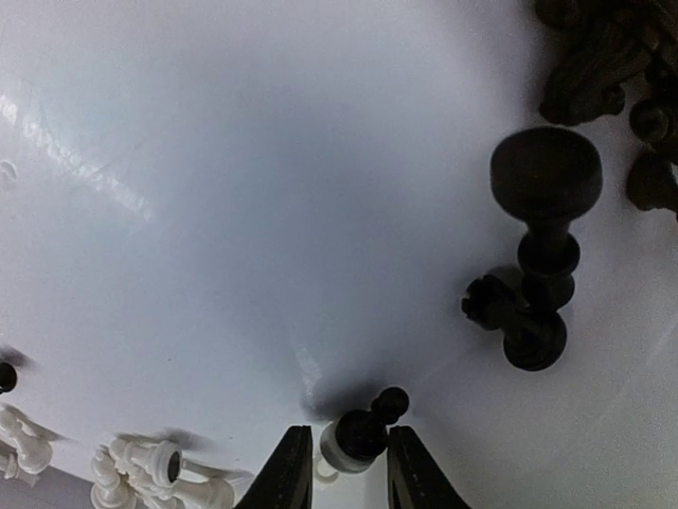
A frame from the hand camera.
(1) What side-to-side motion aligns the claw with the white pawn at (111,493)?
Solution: Roughly 9.2 centimetres left for the white pawn at (111,493).
